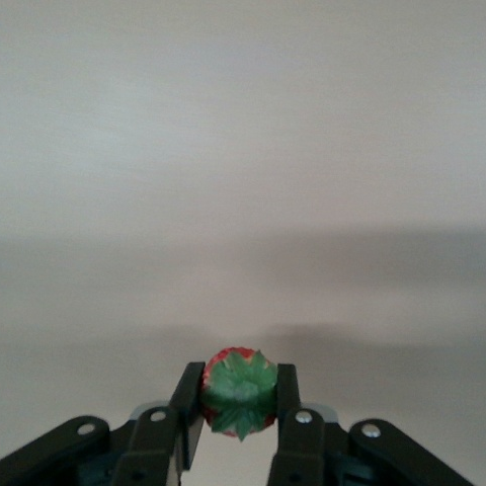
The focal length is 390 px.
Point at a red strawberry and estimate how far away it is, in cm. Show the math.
Pixel: (240, 379)
Edges: (237, 435), (240, 347)
Size in pixels = √((240 - 237)² + (435 - 347)²) = 88 px
True size ≈ 3.0 cm
Distance from the camera = focal length · true size / size in pixels = 390 · 3.0 / 88 = 13.3 cm
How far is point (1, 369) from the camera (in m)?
0.227
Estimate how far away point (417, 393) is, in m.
0.213
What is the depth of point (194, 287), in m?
0.212
